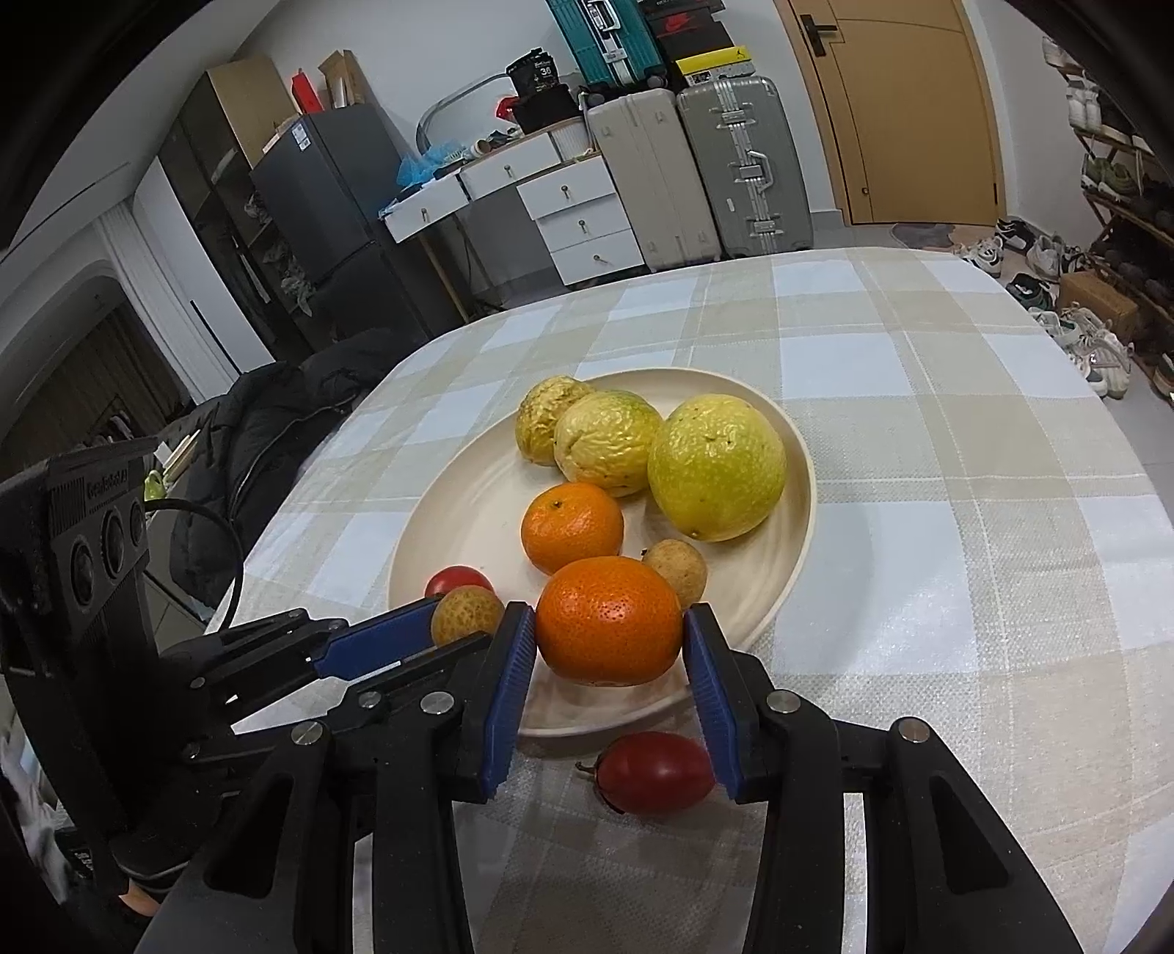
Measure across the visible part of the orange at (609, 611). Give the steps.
Actual span: about 3.8 cm
Endpoints: (609, 556), (609, 685)
Apparent span = 685 - 556 = 129 px
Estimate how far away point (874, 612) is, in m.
0.158
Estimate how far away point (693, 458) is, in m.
0.174
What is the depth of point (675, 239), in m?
1.780
